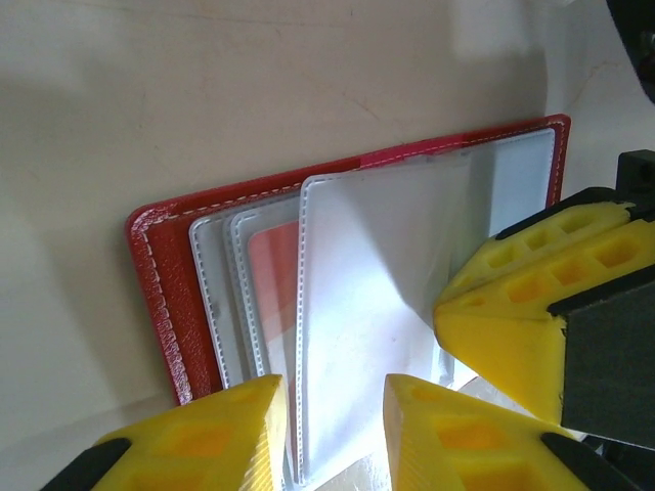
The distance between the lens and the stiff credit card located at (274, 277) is 9.9cm.
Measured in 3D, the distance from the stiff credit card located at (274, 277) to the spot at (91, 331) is 4.1cm.
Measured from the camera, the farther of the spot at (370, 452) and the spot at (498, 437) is the spot at (370, 452).
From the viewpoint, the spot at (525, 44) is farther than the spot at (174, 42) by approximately 5.9cm.
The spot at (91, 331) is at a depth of 8.4cm.
